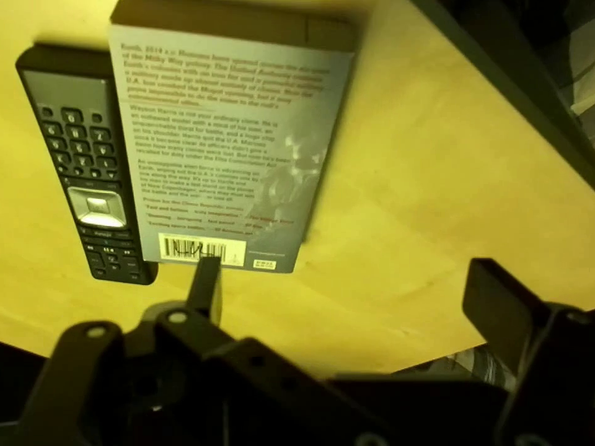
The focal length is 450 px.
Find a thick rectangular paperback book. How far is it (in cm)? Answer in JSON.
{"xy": [230, 69], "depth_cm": 21.0}
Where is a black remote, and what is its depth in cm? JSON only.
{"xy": [66, 73], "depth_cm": 22.1}
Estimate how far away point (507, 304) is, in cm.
13.3
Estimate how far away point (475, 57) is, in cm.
22.4
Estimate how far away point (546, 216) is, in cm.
29.8
